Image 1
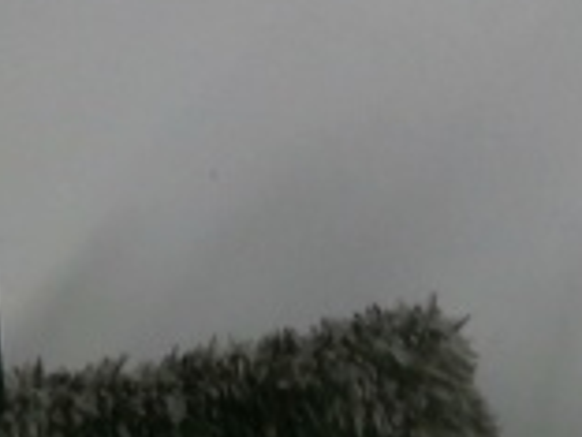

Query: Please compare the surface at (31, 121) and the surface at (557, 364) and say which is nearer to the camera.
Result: the surface at (557, 364)
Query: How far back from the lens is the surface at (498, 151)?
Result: 6.3 inches
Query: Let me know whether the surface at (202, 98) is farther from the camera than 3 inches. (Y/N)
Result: Y
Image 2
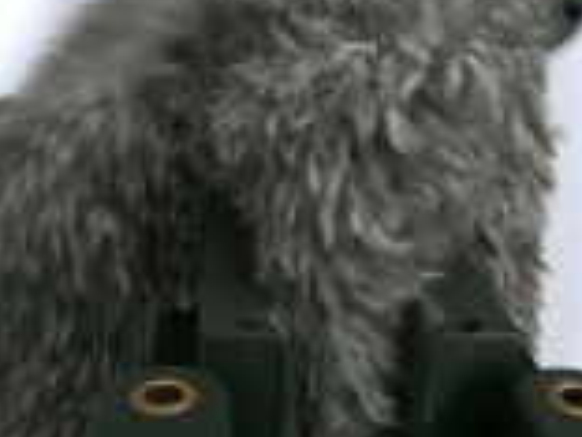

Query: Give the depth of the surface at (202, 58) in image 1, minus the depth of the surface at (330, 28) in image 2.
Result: 3.4 inches
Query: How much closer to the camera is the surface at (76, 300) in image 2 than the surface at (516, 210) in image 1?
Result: 1.9 inches
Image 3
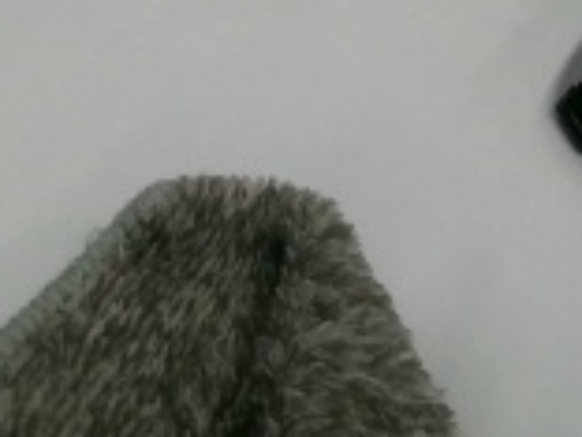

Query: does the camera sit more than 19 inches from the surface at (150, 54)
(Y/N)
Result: N
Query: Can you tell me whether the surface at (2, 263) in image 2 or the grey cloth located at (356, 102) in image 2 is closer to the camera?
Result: the grey cloth located at (356, 102) in image 2
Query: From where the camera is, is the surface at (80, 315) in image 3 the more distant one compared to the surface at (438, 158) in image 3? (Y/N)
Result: N
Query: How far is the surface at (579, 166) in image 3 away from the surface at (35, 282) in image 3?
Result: 5.6 inches
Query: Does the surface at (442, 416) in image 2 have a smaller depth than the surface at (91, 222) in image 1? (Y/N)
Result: Y
